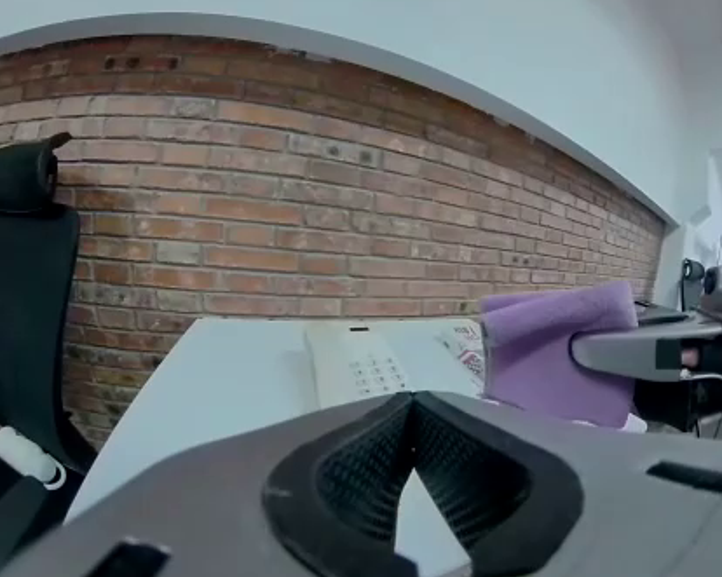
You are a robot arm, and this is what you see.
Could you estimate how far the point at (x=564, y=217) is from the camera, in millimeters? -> 888 mm
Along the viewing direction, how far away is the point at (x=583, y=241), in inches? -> 37.8 in
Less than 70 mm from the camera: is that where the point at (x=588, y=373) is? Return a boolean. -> False
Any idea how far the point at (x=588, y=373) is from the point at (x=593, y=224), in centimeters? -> 132.4 cm
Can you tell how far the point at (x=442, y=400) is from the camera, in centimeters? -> 10.0 cm
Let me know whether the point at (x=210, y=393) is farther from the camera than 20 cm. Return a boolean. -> True
